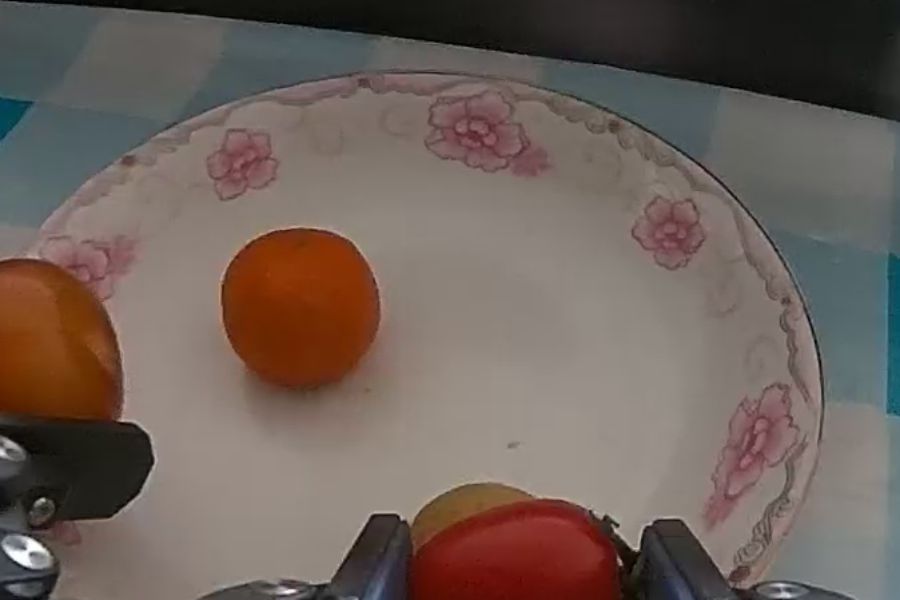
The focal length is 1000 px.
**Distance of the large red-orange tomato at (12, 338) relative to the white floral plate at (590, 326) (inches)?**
5.1 in

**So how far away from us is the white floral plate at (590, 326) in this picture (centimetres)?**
23.4 cm

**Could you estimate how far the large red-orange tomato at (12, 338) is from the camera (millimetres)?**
156 mm

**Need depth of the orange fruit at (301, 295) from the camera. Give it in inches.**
8.2 in

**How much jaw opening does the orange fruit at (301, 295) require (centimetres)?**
3.5 cm

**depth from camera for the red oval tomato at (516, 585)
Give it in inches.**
5.1 in

